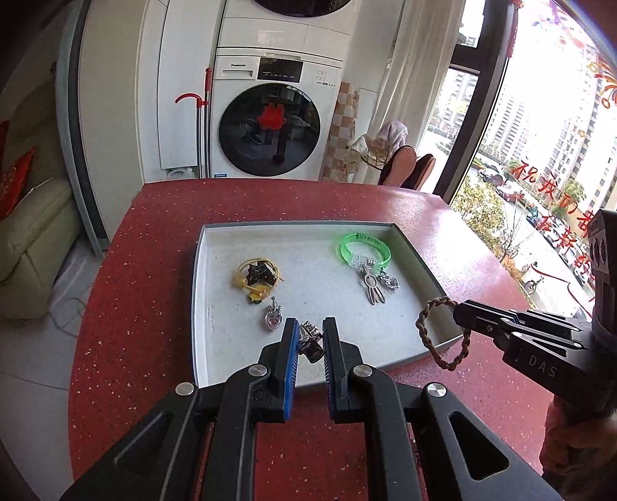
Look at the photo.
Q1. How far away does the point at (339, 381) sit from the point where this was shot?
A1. Roughly 72 millimeters.

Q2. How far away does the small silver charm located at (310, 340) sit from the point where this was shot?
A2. Roughly 124 millimeters.

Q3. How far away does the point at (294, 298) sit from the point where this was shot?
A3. Roughly 266 millimeters.

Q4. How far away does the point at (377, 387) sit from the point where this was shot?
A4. Roughly 66 millimeters.

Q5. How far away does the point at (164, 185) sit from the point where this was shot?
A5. Roughly 399 millimeters.

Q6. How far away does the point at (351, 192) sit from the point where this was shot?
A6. Roughly 493 millimeters.

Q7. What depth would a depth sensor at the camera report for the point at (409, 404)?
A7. Roughly 61 millimeters.

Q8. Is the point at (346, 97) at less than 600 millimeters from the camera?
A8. No

